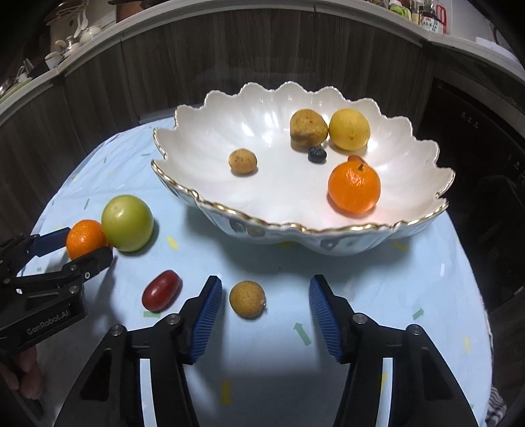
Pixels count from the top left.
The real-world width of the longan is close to 1 inch.
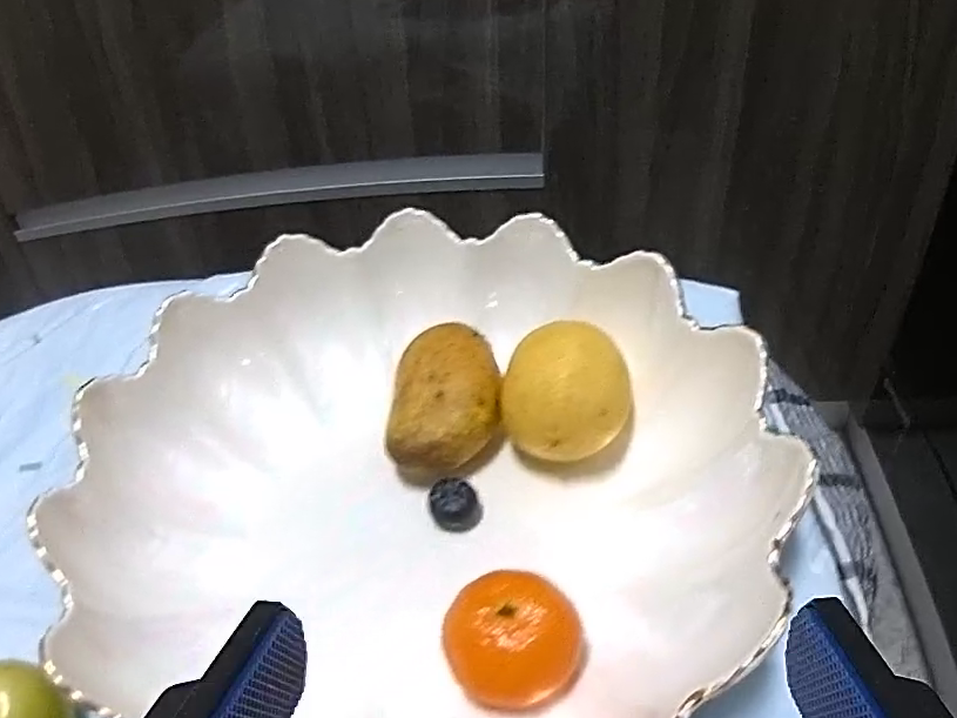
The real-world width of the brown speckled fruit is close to 2 inches.
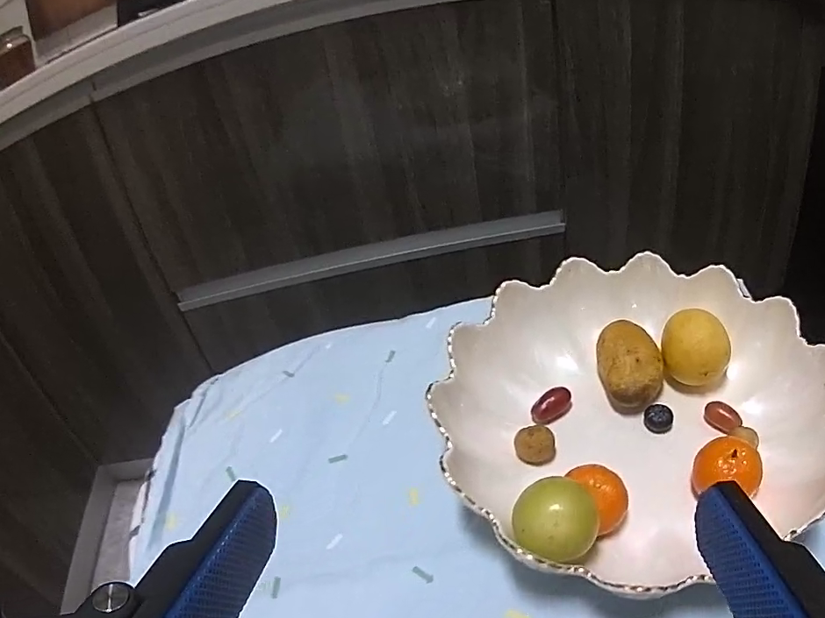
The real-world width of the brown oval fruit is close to 2 inches.
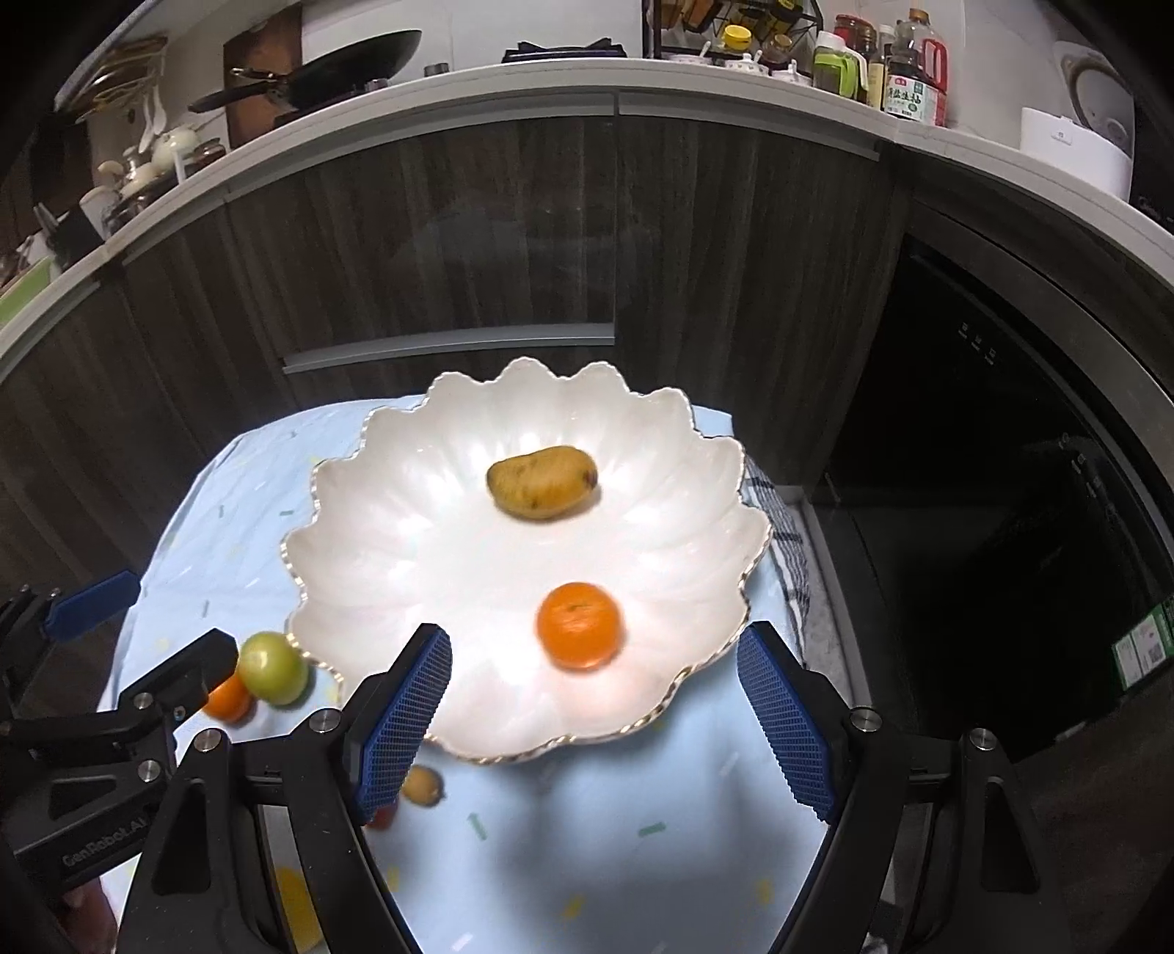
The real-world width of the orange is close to 2 inches.
